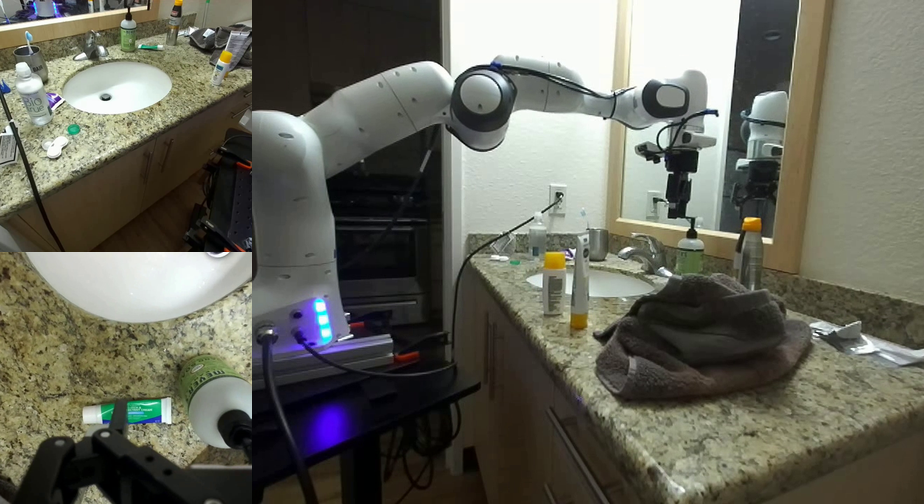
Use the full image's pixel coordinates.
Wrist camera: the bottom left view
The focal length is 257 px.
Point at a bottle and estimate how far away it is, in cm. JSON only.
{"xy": [224, 402], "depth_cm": 20.4}
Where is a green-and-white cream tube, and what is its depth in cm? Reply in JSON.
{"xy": [146, 411], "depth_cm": 33.7}
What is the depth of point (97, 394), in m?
0.342
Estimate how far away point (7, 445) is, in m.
0.367
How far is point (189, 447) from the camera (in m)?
0.370
